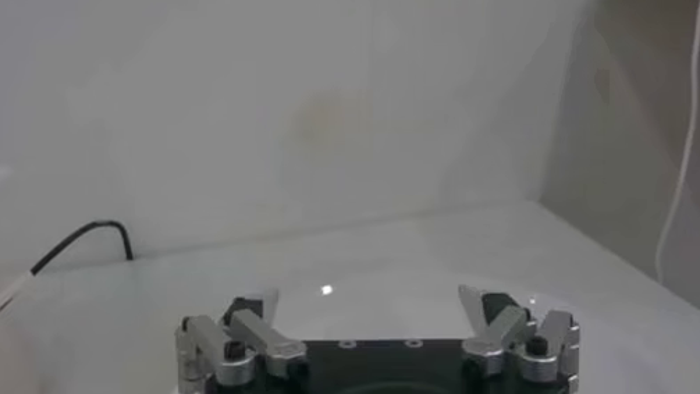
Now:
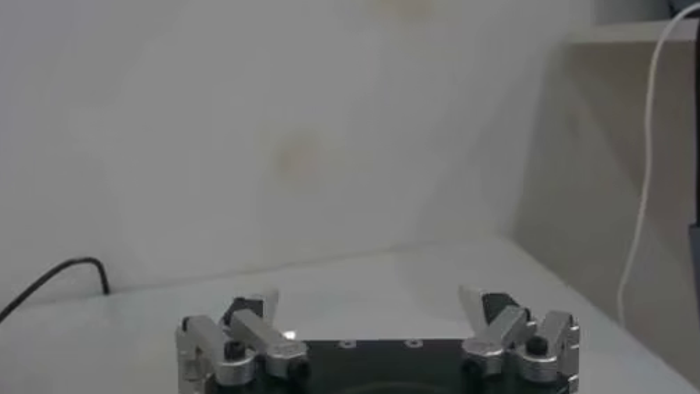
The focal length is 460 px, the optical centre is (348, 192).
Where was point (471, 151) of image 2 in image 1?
[498, 110]
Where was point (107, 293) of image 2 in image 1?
[130, 257]
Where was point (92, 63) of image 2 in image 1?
[110, 20]
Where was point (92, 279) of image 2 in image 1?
[115, 242]
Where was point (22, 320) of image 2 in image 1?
[47, 283]
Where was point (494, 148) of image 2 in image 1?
[522, 107]
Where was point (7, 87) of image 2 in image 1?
[25, 46]
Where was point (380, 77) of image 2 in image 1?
[405, 33]
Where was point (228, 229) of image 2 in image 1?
[250, 191]
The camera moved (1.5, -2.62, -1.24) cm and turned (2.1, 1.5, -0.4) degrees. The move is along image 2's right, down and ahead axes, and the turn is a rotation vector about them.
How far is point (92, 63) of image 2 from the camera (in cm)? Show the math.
In image 1: (110, 20)
Lens distortion: small
With the camera's turn undone = (110, 20) rotated by (-2.1, -1.5, 0.4) degrees = (99, 35)
Disparity in y = 35 - 63 = -28 px
Pixels from centre = 35 - 192 = -157 px
Depth = (focal length · move down - pixels from centre · move ahead) / disparity = (460 · (-2.62) - (-157) · (-1.24)) / (-28) = (-1205.2 - 194.68) / (-28) = -1399.88 / (-28) = 50.0 cm
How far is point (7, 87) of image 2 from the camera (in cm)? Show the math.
In image 1: (25, 46)
Lens distortion: small
With the camera's turn undone = (25, 46) rotated by (-2.1, -1.5, 0.4) degrees = (11, 59)
Disparity in y = 59 - 87 = -28 px
Pixels from centre = 59 - 192 = -133 px
Depth = (focal length · move down - pixels from centre · move ahead) / disparity = (460 · (-2.62) - (-133) · (-1.24)) / (-28) = (-1205.2 - 164.92) / (-28) = -1370.12 / (-28) = 48.9 cm
